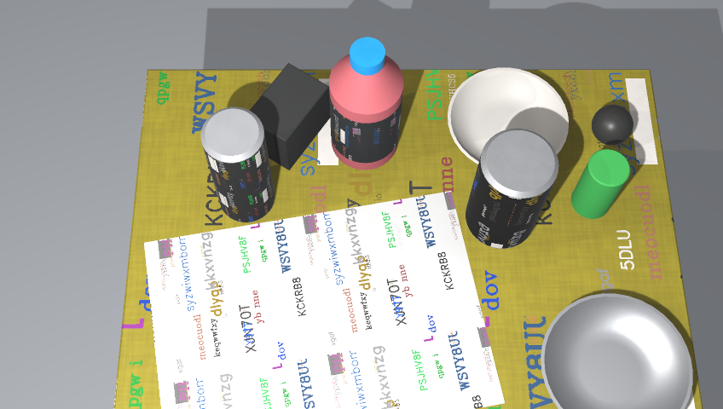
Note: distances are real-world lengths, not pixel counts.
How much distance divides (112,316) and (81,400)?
0.148 m

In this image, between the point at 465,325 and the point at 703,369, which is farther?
the point at 703,369

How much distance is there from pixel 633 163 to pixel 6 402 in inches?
44.23

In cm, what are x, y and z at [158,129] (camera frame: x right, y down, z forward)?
(-20.2, -7.5, 94.4)

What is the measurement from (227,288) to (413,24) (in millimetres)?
1123

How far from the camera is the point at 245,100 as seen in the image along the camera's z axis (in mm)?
959

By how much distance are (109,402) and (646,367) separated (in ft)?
3.288

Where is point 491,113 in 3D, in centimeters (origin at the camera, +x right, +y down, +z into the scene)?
(13.0, -9.1, 95.2)

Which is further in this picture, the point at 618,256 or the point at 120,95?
the point at 120,95

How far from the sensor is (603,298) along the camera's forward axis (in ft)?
2.794

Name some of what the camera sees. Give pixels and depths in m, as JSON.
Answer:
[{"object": "can", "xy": [239, 163], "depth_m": 0.787}]

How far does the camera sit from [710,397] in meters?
1.584

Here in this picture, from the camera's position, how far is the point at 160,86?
3.165 ft

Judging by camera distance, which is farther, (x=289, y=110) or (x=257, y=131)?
(x=289, y=110)

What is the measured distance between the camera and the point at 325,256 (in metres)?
0.891

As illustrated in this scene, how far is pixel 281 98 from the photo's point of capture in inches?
35.00

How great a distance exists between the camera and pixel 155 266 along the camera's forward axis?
884mm

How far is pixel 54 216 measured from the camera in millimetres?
1705
